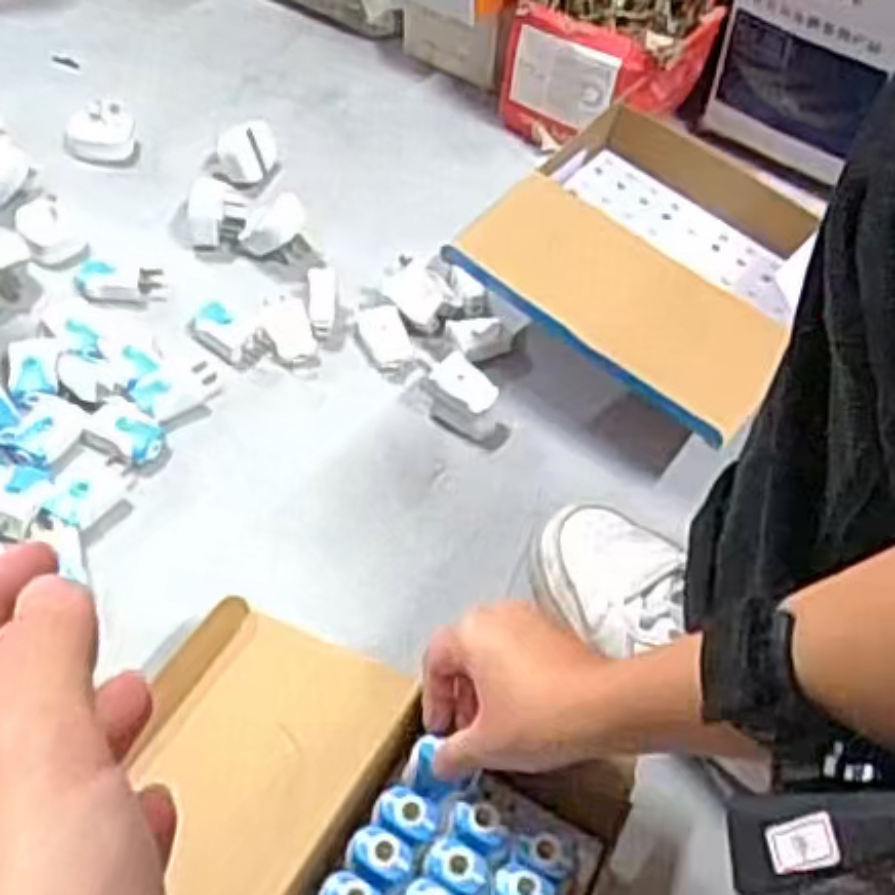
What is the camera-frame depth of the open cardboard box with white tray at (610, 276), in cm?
83.9
